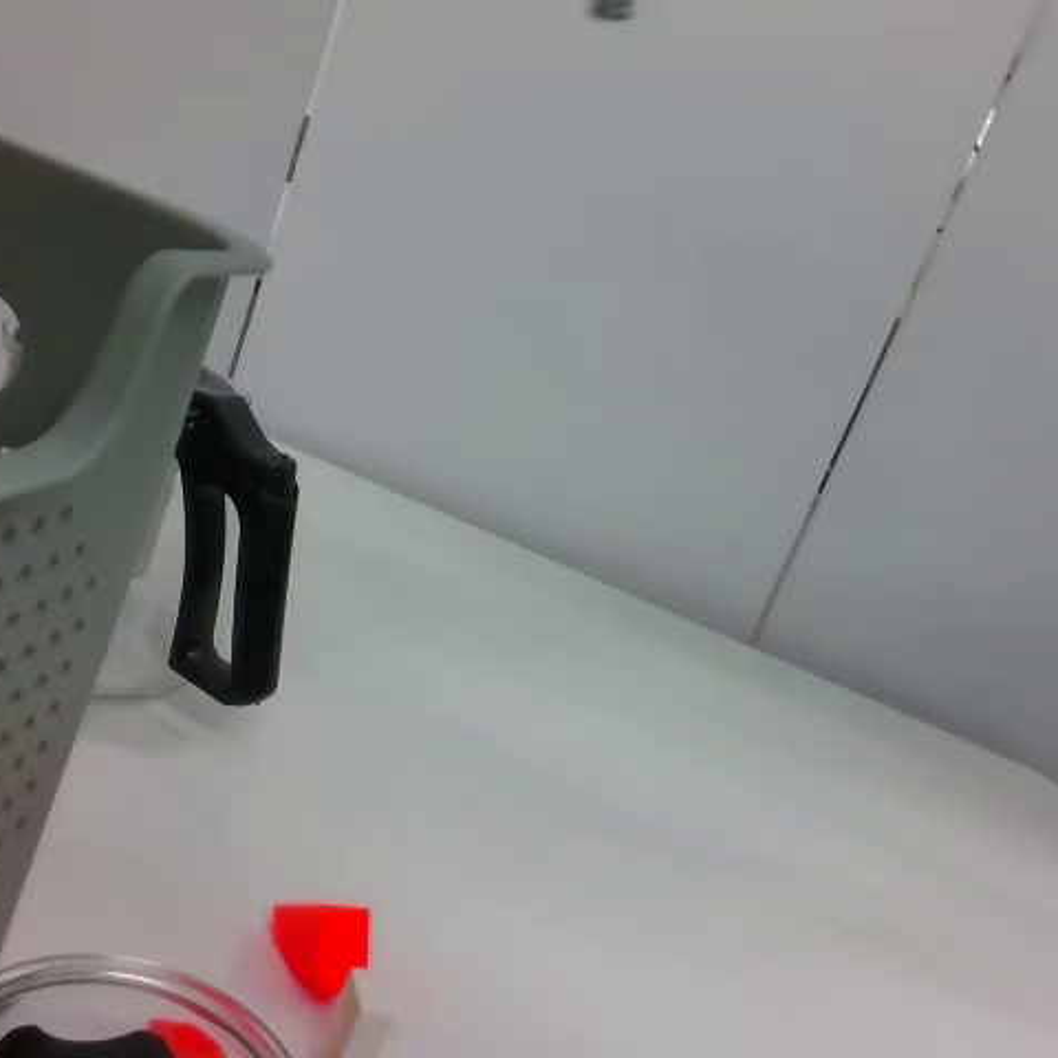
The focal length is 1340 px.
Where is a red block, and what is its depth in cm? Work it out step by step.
Pixel: (320, 937)
Opposite edges: (320, 904), (320, 999)
Size in the image = 999 - 904 = 95 px
Real size ≈ 2.6 cm
Distance = focal length × real size / size in the image = 1340 × 2.6 / 95 = 36.7 cm
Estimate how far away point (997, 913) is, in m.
0.60
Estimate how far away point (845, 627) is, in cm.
85.4
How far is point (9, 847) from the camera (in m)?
0.30
